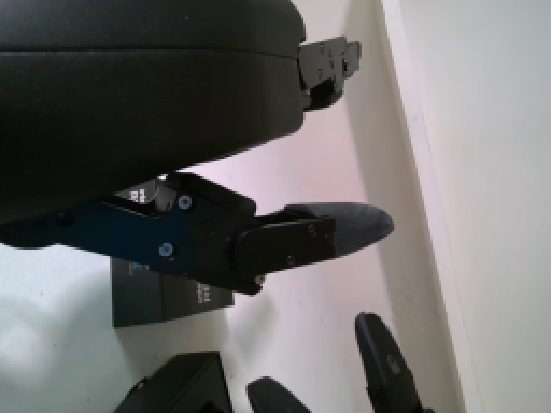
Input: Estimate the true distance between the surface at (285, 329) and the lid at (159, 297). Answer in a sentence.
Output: It comes to 0.225 m.
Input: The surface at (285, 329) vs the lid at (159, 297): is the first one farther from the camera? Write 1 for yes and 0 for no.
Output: 1
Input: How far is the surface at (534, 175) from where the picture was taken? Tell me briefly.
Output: Close to 0.439 m.
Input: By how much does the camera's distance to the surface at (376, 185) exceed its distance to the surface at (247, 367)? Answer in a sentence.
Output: My estimate is 0.194 m.
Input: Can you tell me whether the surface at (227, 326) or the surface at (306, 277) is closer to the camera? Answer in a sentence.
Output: The surface at (227, 326) is closest.
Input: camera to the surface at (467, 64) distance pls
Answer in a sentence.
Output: It's roughly 0.451 m from the lens.
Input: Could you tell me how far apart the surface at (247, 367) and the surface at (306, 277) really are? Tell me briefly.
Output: About 0.199 m, straight-line.
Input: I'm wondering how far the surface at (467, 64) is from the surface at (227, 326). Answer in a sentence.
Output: I get 0.449 m.
